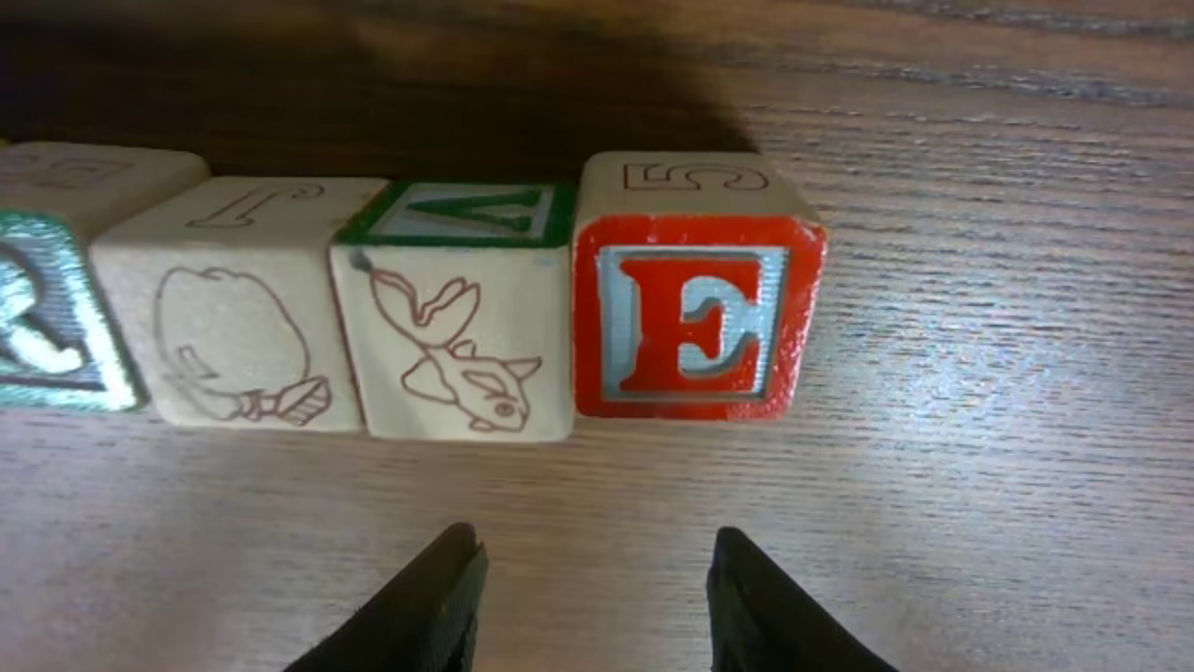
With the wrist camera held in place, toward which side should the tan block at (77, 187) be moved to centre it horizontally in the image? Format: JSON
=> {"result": "right"}
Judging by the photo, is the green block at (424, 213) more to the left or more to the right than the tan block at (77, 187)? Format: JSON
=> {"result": "right"}
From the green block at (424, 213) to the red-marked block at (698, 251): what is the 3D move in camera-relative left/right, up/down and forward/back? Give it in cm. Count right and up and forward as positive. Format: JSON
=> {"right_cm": 3.6, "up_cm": -0.7, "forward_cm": -1.1}
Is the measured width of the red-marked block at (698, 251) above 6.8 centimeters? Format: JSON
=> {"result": false}
